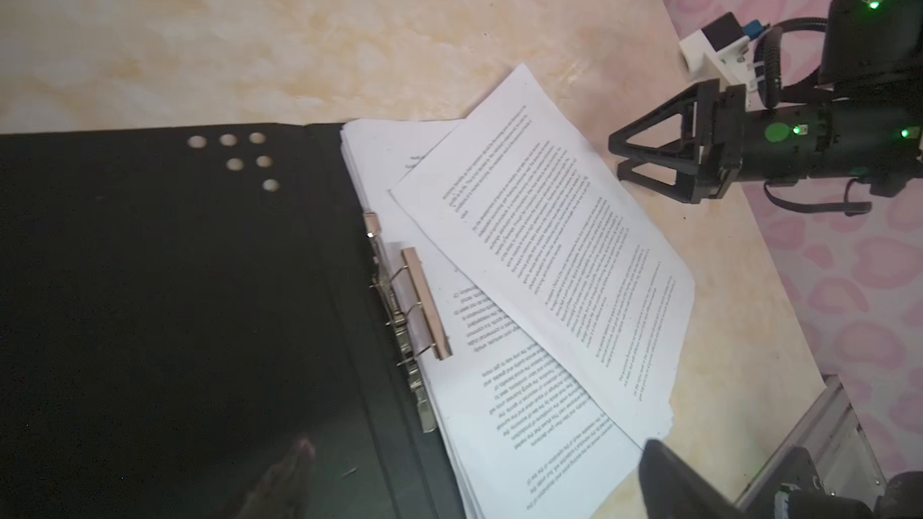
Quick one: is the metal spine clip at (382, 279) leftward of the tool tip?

Yes

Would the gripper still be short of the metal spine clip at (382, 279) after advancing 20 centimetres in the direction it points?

No

